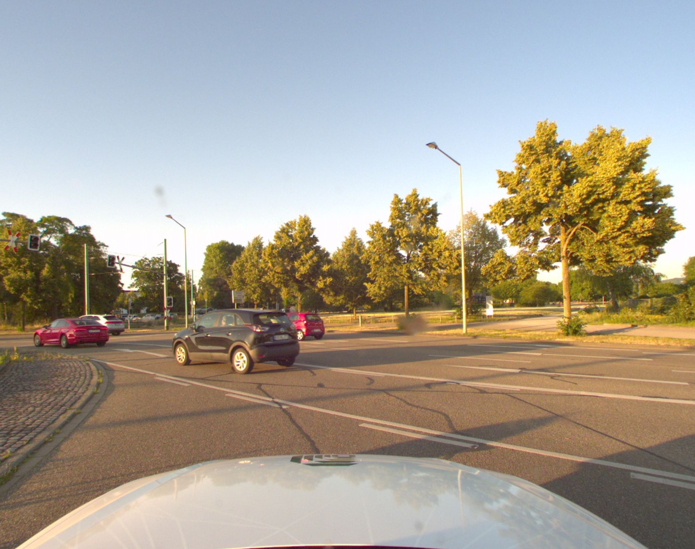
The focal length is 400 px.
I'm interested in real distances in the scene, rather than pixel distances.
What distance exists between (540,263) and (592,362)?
10.4m

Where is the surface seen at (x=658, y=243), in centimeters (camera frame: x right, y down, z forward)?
(1457, -138, 2019)

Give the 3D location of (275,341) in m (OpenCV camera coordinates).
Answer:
(-1.72, 1.56, 9.12)

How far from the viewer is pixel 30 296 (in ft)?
121

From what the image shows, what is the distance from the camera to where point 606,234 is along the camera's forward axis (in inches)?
668

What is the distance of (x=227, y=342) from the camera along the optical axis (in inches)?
384

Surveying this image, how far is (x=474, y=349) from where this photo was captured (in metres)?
15.0

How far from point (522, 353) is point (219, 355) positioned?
9930mm

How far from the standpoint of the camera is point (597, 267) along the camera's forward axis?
19.0 m

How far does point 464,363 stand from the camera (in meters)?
11.1

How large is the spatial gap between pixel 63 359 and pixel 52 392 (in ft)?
21.0

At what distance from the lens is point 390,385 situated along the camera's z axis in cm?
789

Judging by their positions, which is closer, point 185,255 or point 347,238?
point 185,255

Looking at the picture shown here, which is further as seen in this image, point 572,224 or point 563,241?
point 572,224

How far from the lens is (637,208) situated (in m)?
17.1

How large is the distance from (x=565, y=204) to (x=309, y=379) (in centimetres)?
1498

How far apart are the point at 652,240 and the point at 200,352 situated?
19744mm

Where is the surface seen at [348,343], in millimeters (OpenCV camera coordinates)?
(-38, 3179, 18388)

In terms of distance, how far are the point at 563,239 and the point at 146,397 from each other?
2005cm

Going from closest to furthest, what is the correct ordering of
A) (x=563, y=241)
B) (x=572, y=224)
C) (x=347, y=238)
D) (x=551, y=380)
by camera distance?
(x=551, y=380) < (x=563, y=241) < (x=572, y=224) < (x=347, y=238)

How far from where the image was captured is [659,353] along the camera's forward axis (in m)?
13.5

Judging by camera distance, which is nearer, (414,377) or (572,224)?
(414,377)

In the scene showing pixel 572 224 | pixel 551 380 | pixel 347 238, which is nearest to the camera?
pixel 551 380
